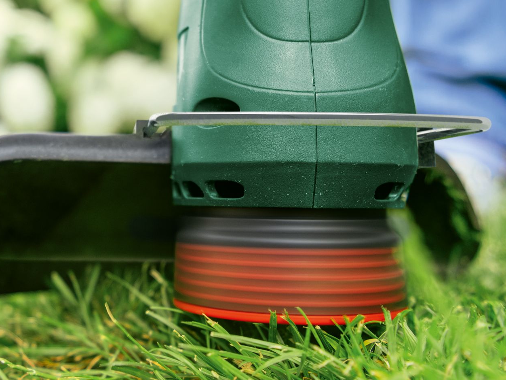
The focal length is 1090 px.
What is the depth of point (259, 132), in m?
0.436
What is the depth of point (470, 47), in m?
0.732
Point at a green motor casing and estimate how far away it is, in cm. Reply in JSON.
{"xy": [288, 37], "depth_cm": 44.8}
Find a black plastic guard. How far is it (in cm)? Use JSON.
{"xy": [26, 215], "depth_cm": 51.5}
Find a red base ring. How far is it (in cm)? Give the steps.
Position in the image: (280, 320)
Opposite edges: (173, 304), (401, 312)
Size in the image = sqrt((401 - 173)^2 + (312 - 304)^2) = 228 px
True size: about 9.2 cm
Distance from the camera = focal length * true size / size in the image = 1090 * 9.2 / 228 = 44.0 cm
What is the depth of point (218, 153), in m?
0.441
